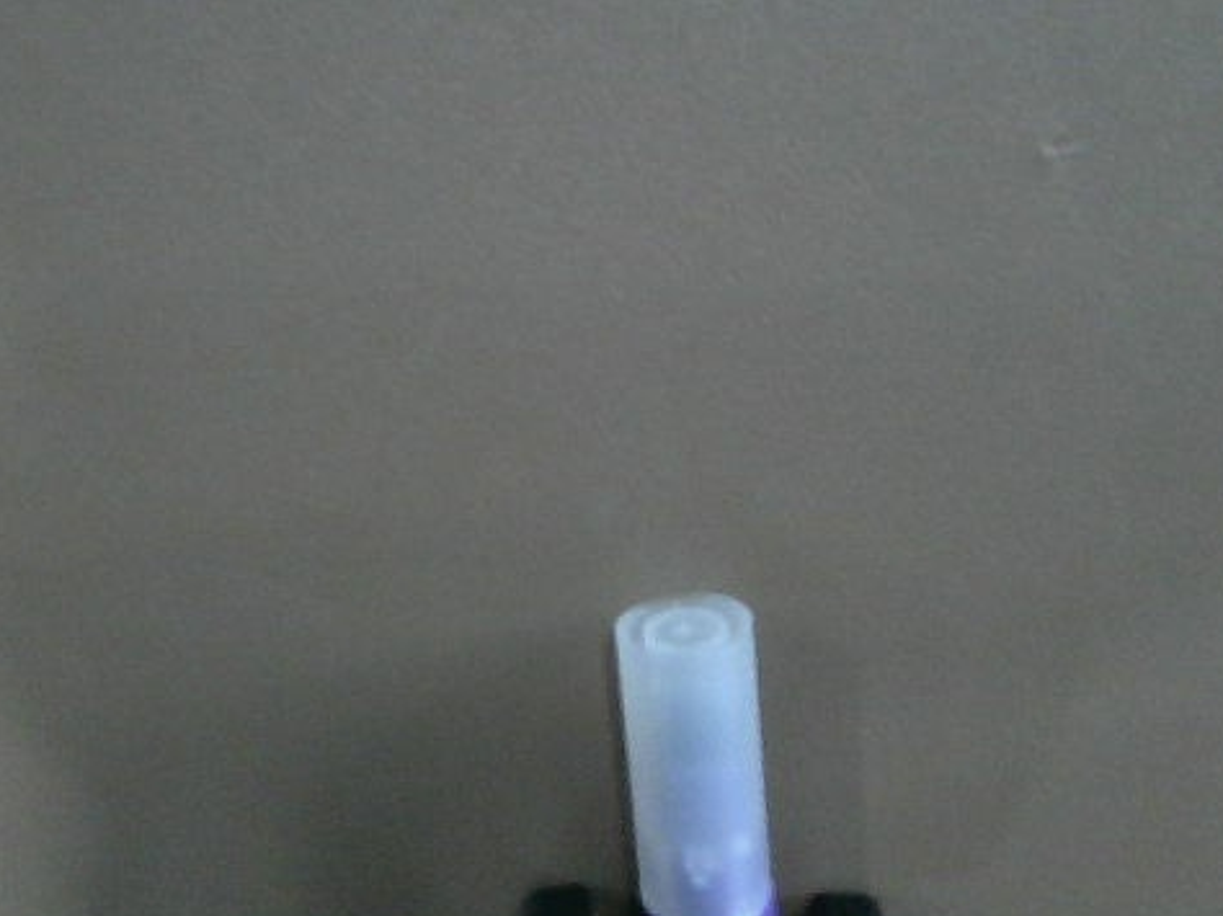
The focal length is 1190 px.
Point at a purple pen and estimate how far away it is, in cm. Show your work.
Position in the image: (687, 669)
Edge pixels: (630, 779), (758, 768)
Span in the image = sqrt((758 - 630)^2 + (779 - 768)^2) = 128 px
Real span: about 1.5 cm
Depth = focal length * real span / span in the image = 1190 * 1.5 / 128 = 13.9 cm
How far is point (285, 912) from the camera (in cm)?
15.1
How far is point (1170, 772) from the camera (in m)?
0.147
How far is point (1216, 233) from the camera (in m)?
0.133
